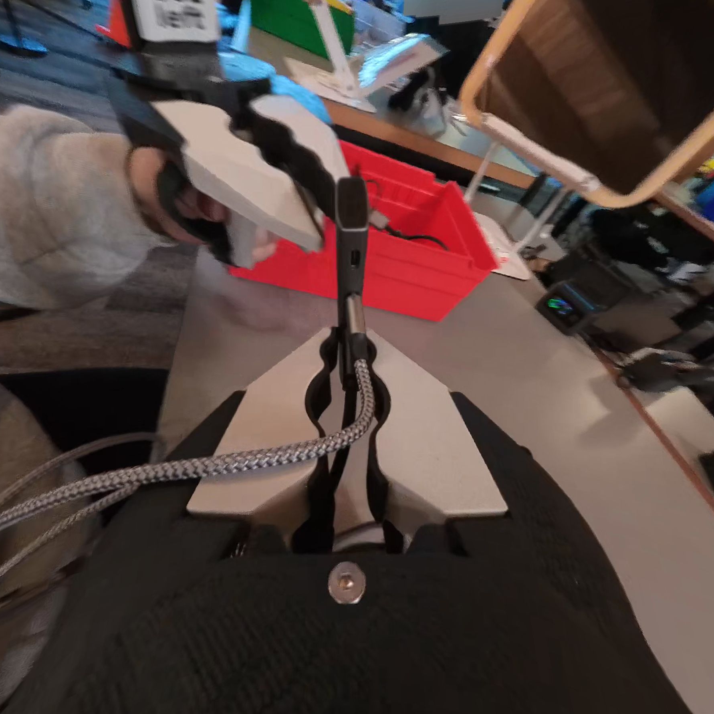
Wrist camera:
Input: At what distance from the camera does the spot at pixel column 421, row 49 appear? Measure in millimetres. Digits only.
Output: 701
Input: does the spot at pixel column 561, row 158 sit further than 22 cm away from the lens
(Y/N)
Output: Y.
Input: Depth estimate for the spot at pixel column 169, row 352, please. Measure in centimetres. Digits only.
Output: 104.8
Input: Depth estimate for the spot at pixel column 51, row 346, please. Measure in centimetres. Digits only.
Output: 93.4
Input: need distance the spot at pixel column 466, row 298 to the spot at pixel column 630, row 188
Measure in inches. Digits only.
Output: 10.5
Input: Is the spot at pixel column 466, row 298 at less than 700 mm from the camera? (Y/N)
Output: Y.
